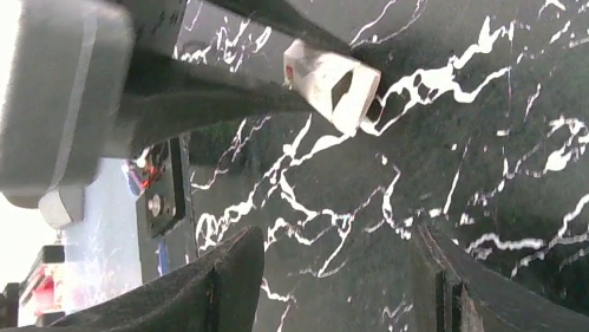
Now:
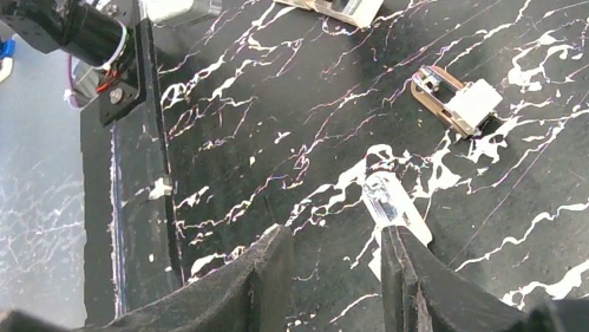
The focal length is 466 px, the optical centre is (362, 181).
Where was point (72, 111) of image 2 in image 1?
[131, 194]
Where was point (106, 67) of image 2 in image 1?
[143, 160]
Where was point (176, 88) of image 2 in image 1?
[209, 220]
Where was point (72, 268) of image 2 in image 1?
out of view
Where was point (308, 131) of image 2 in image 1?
out of view
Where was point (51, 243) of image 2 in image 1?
out of view
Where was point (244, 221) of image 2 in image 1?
out of view
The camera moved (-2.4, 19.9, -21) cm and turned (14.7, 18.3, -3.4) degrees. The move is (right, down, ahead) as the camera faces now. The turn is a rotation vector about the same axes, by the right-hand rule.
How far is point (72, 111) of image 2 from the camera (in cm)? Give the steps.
Same point in image 1: (131, 194)
Lens distortion: small
Without the rotation = (131, 194) rotated by (-14.7, -18.3, 3.4) degrees = (-121, 315)
Disparity in y = 315 - 111 = 204 px
Pixels from centre = 315 - 181 = 134 px
Depth = (focal length · move down - pixels from centre · move ahead) / disparity = (466 · 19.9 - 134 · (-21)) / 204 = (9273.4 - (-2814)) / 204 = 12087.4 / 204 = 59.3 cm
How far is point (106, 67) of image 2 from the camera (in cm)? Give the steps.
Same point in image 1: (143, 160)
Lens distortion: small
Without the rotation = (143, 160) rotated by (-14.7, -18.3, 3.4) degrees = (-90, 270)
Disparity in y = 270 - 67 = 203 px
Pixels from centre = 270 - 181 = 89 px
Depth = (focal length · move down - pixels from centre · move ahead) / disparity = (466 · 19.9 - 89 · (-21)) / 203 = (9273.4 - (-1869)) / 203 = 11142.4 / 203 = 54.9 cm
